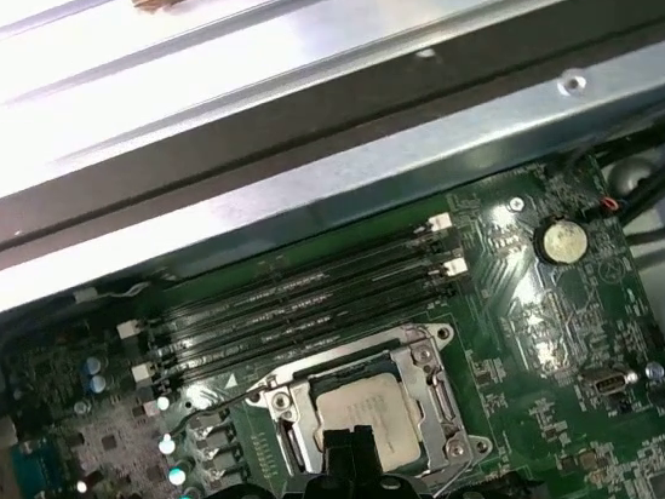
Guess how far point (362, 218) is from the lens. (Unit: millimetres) 229 mm
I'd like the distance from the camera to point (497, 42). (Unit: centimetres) 8.0 cm
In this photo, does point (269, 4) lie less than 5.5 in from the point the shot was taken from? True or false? false
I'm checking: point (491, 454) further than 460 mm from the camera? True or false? false
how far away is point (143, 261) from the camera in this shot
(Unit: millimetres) 80 mm
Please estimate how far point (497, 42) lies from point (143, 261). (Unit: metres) 0.069 m
